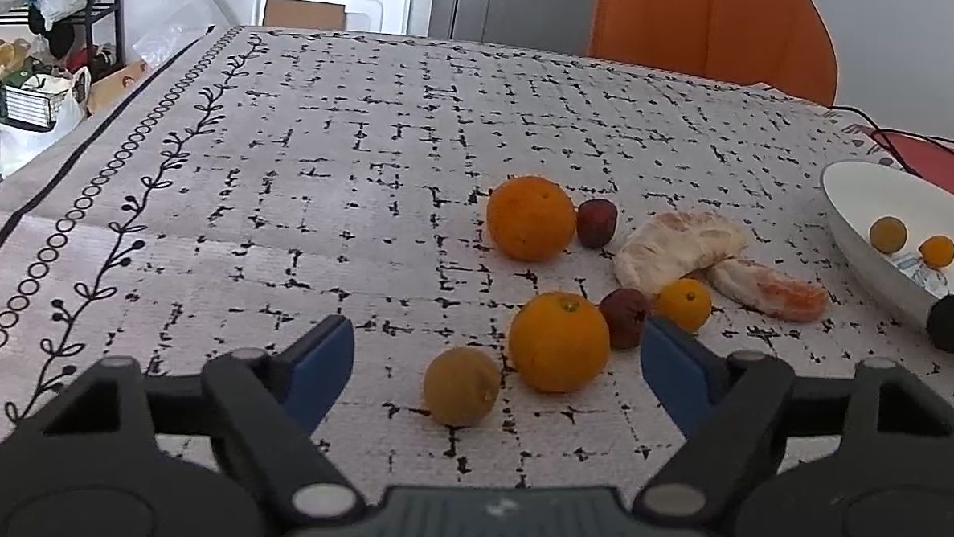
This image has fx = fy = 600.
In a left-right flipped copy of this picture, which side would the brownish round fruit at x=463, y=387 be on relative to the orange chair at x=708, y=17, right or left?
Right.
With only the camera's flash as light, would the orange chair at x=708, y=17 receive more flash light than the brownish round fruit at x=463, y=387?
No.
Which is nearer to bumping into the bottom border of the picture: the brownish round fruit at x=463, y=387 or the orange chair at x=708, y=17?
The brownish round fruit.
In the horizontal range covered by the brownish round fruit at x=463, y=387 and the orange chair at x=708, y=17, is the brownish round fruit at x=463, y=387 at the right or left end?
Left.
